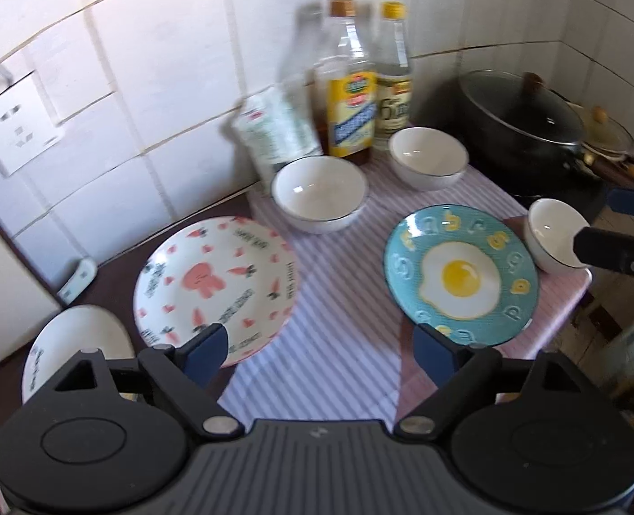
Locate the striped cloth and estimate the distance from the camera (m). If something is missing from the image, reply n/a.
Answer:
339,296, 0.387 m
What distance separates the black lidded pot from the camera (m)? If something is missing from the image, reply n/a.
Answer:
0.433 m.
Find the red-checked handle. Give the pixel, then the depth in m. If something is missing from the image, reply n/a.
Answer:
n/a
